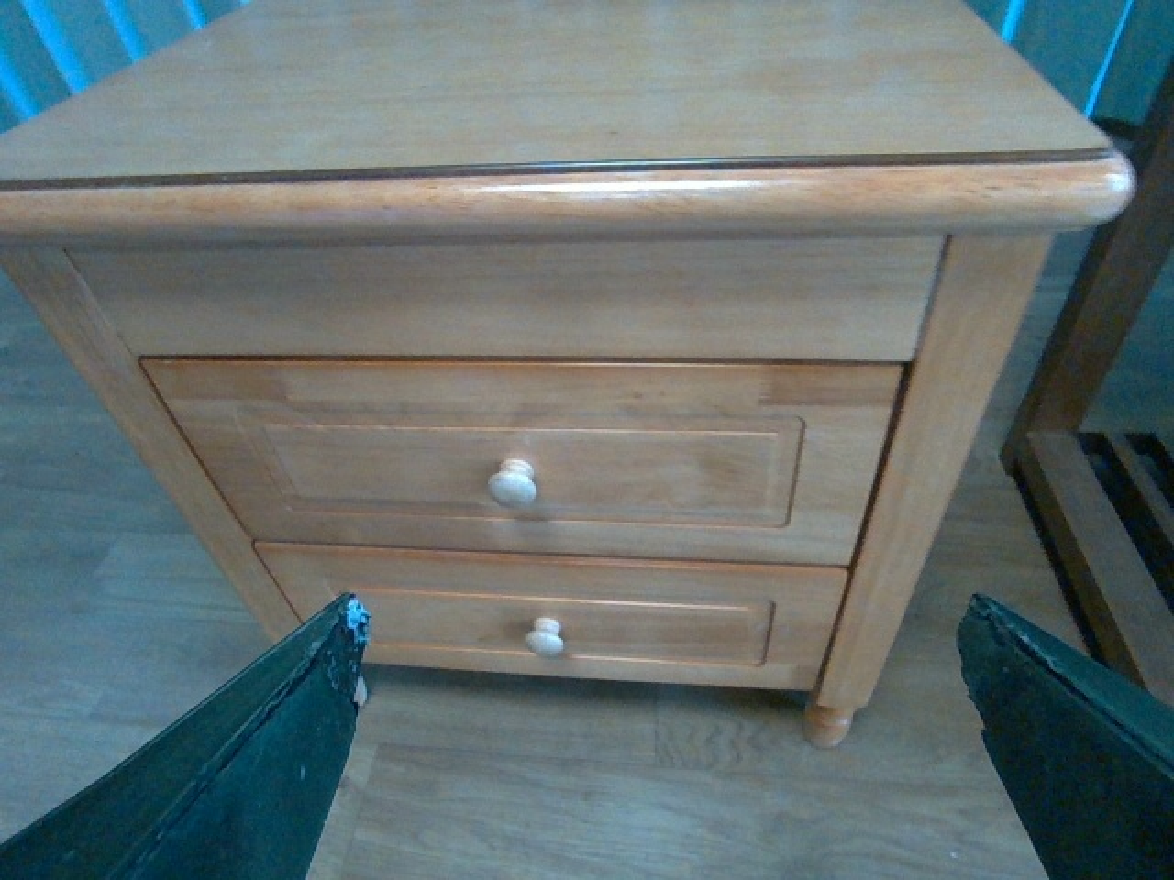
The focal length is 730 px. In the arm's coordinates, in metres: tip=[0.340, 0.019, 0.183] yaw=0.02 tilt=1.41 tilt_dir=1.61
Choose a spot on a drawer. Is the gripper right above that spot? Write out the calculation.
Drawer: pixel (367, 470)
Spot straight below the gripper: below the picture
Error right in the picture ≈ -0.149 m
Error up in the picture ≈ 0.241 m
Picture right, in the arm's axes = (cos(yaw), sin(yaw)) = (cos(0.02), sin(0.02)) = (1.000, 0.020)
Picture up, in the arm's axes = (-sin(yaw), cos(yaw)) = (-0.020, 1.000)
Move = error right · picture right + error up · picture up = -0.149 · (1.000, 0.020) + 0.241 · (-0.020, 1.000) = (-0.154, 0.238) m
New position = tip + move = (0.340, 0.019) + (-0.154, 0.238) = (0.186, 0.257) m
Distance to move = √((-0.154)² + 0.238²) = 0.283 m
Lined up (within 0.02 m)? 0.283 ≥ 0.02, so no
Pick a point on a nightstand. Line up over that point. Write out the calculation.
Nightstand: pixel (551, 92)
Spot straight below the gripper: below the picture
Error right in the picture ≈ -0.026 m
Error up in the picture ≈ 0.295 m
Picture right, in the arm's axes = (cos(yaw), sin(yaw)) = (cos(0.02), sin(0.02)) = (1.000, 0.020)
Picture up, in the arm's axes = (-sin(yaw), cos(yaw)) = (-0.020, 1.000)
Move = error right · picture right + error up · picture up = -0.026 · (1.000, 0.020) + 0.295 · (-0.020, 1.000) = (-0.032, 0.294) m
New position = tip + move = (0.340, 0.019) + (-0.032, 0.294) = (0.308, 0.313) m
Distance to move = √((-0.032)² + 0.294²) = 0.296 m
Lined up to begin with (within 0.02 m)? 0.296 ≥ 0.02, so no
